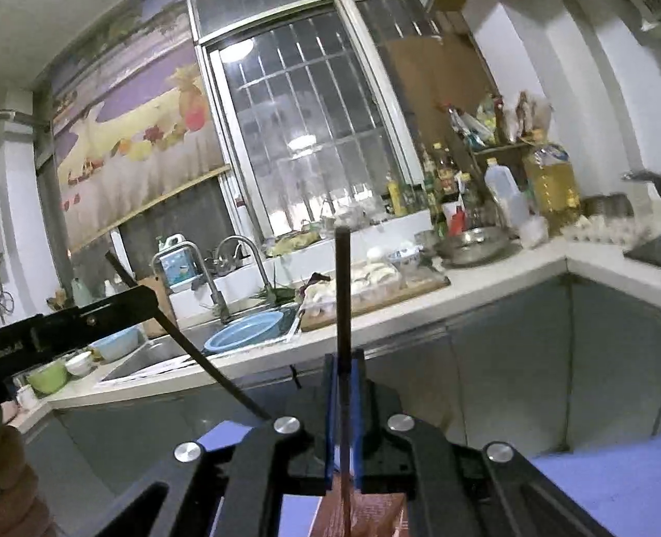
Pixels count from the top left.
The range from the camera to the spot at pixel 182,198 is 129cm.
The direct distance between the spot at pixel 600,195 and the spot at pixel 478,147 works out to 48cm.
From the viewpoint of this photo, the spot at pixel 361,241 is 119cm away.
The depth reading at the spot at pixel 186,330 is 122cm.
